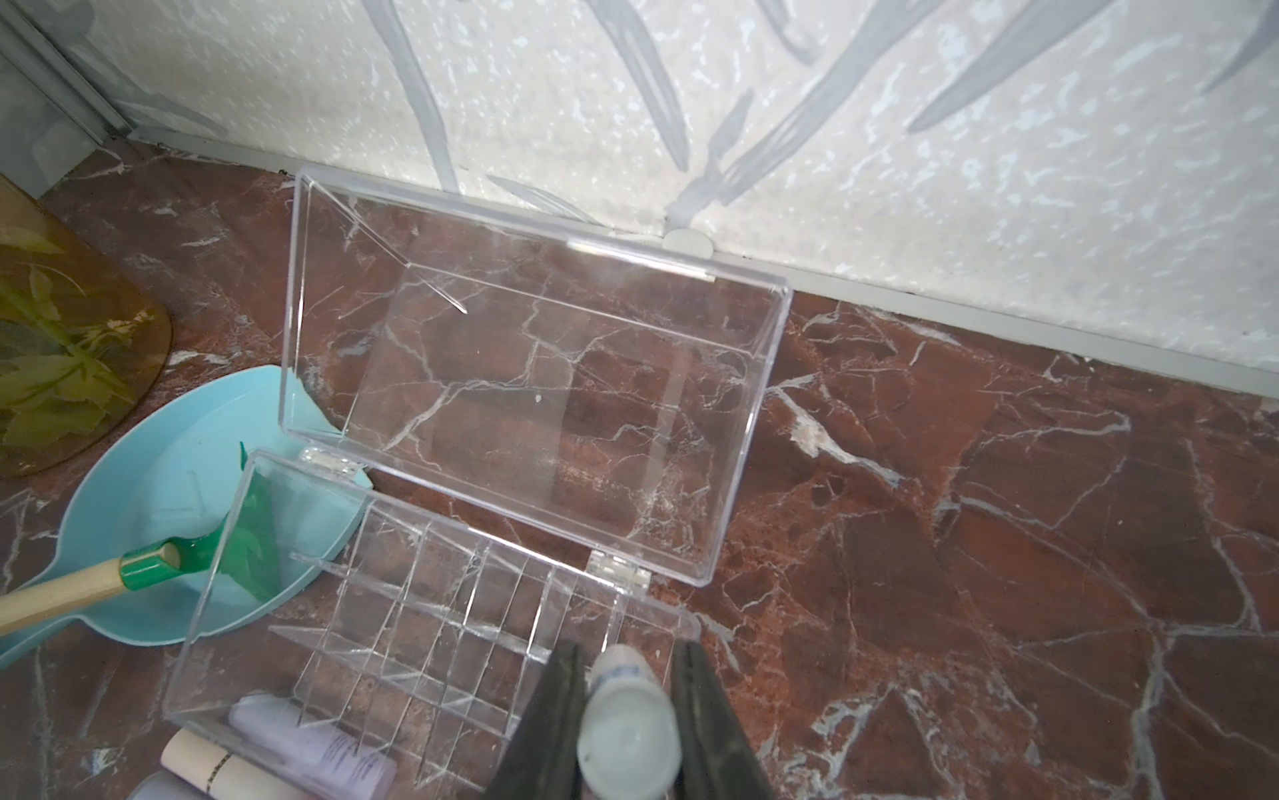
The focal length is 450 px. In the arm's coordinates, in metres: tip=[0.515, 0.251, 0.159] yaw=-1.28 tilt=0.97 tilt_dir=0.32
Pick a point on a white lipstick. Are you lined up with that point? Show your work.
White lipstick: at (627, 735)
Going straight down, the gripper lands at: (626, 659)
Gap right in the image ≈ 0.001 m
Gap up in the image ≈ -0.012 m
Image right, in the arm's axes = (cos(yaw), sin(yaw)) = (cos(-1.28), sin(-1.28)) = (0.287, -0.958)
Image up, in the arm's axes = (-sin(yaw), cos(yaw)) = (0.958, 0.287)
Move = gap right × image right + gap up × image up = 0.001 × (0.287, -0.958) + (-0.012) × (0.958, 0.287) = (-0.011, -0.004) m
New position = tip + move = (0.515, 0.251) + (-0.011, -0.004) = (0.504, 0.247) m
Length of the move = √((-0.011)² + (-0.004)²) = 0.012 m
Lined up (within 0.02 m)? 0.012 < 0.02, so yes
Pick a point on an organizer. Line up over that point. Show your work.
Organizer: at (221, 554)
Going straight down, the gripper lands at: (626, 659)
Gap right in the image ≈ -0.219 m
Gap up in the image ≈ 0.047 m
Image right, in the arm's axes = (cos(yaw), sin(yaw)) = (cos(-1.28), sin(-1.28)) = (0.287, -0.958)
Image up, in the arm's axes = (-sin(yaw), cos(yaw)) = (0.958, 0.287)
Move = gap right × image right + gap up × image up = -0.219 × (0.287, -0.958) + 0.047 × (0.958, 0.287) = (-0.018, 0.223) m
New position = tip + move = (0.515, 0.251) + (-0.018, 0.223) = (0.497, 0.474) m
Length of the move = √((-0.018)² + 0.223²) = 0.224 m
Lined up before moving (within 0.02 m)? 0.224 ≥ 0.02, so no
